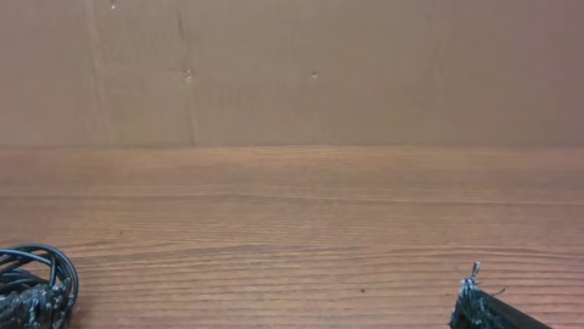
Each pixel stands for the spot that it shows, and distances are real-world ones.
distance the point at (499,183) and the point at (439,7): about 246 millimetres
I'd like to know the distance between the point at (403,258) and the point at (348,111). about 286 millimetres
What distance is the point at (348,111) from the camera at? about 615 millimetres
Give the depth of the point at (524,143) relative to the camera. about 633 millimetres
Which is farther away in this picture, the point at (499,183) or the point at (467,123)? the point at (467,123)
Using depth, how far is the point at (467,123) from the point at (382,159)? about 150 millimetres
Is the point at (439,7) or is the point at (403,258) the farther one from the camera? the point at (439,7)
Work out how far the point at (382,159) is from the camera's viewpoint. about 587 millimetres
